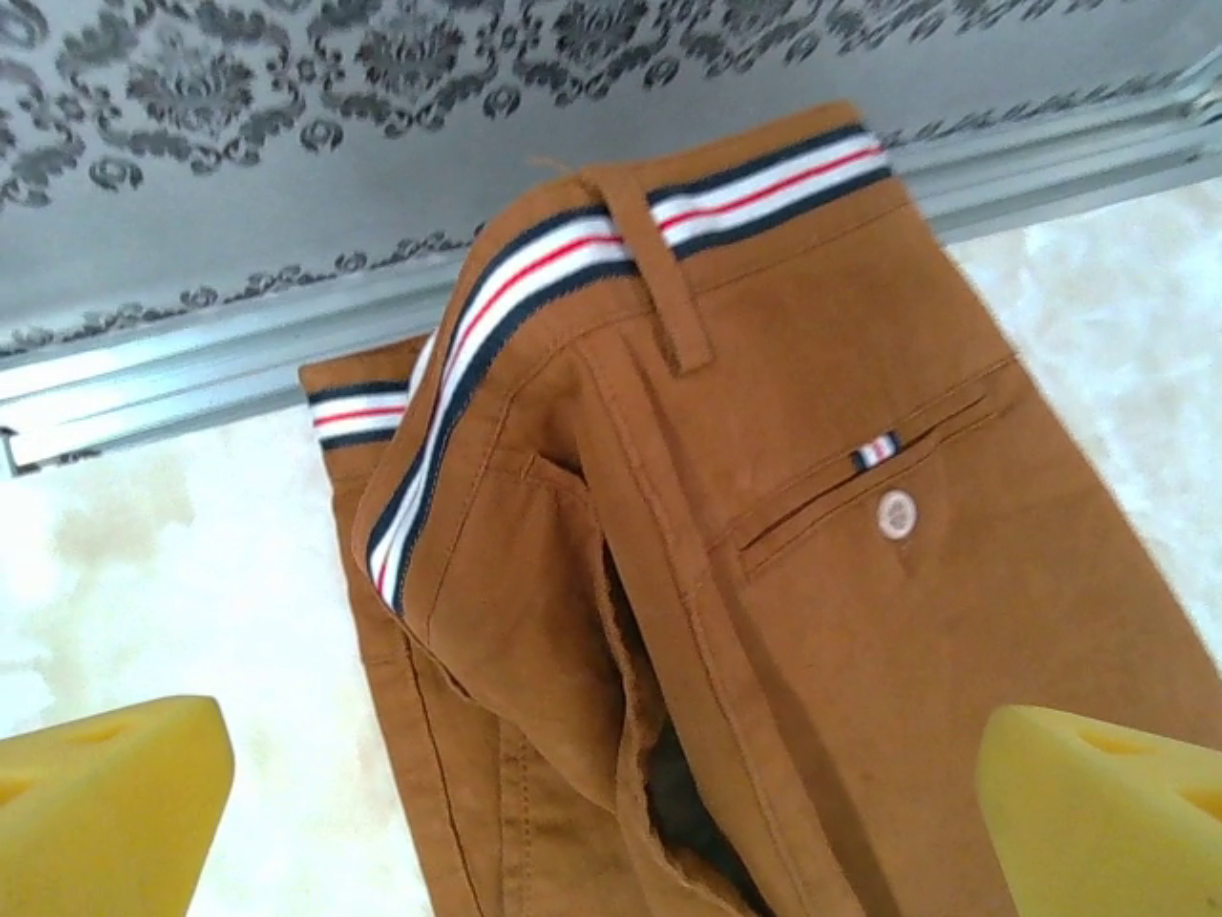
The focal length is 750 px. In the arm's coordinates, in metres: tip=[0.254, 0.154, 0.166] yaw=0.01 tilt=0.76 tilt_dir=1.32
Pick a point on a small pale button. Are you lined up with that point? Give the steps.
Small pale button: at (896, 512)
Going straight down, the gripper lands at: (510, 706)
Offset right in the image ≈ 0.115 m
Offset up in the image ≈ 0.056 m
Image right, in the arm's axes = (cos(yaw), sin(yaw)) = (cos(0.01), sin(0.01)) = (1.000, 0.010)
Image up, in the arm's axes = (-sin(yaw), cos(yaw)) = (-0.010, 1.000)
Move = offset right · image right + offset up · image up = 0.115 · (1.000, 0.010) + 0.056 · (-0.010, 1.000) = (0.114, 0.057) m
New position = tip + move = (0.254, 0.154) + (0.114, 0.057) = (0.368, 0.211) m
Distance to move = √(0.114² + 0.057²) = 0.127 m
Lined up (within 0.02 m)? 0.127 ≥ 0.02, so no
